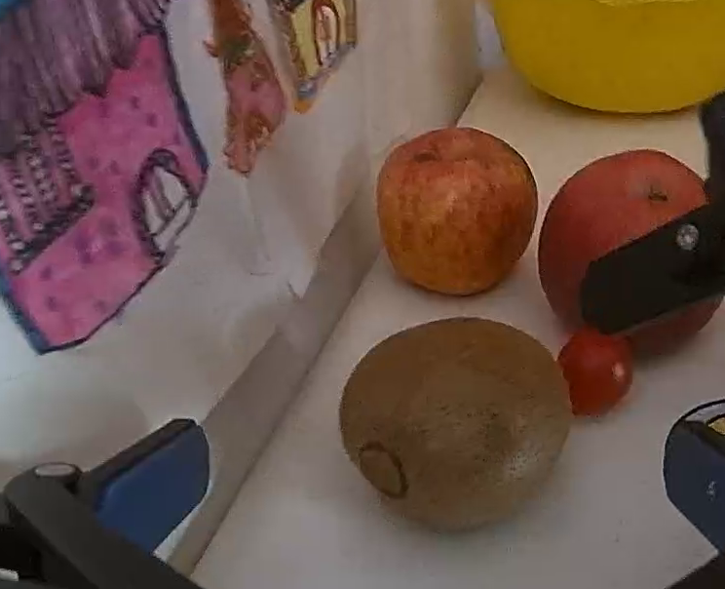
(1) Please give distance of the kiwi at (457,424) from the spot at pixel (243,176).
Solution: About 9.2 cm.
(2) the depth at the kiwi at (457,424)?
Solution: About 17.0 cm.
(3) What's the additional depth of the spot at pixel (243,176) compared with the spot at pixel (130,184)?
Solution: About 4.1 cm.
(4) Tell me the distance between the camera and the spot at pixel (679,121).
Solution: About 39.2 cm.
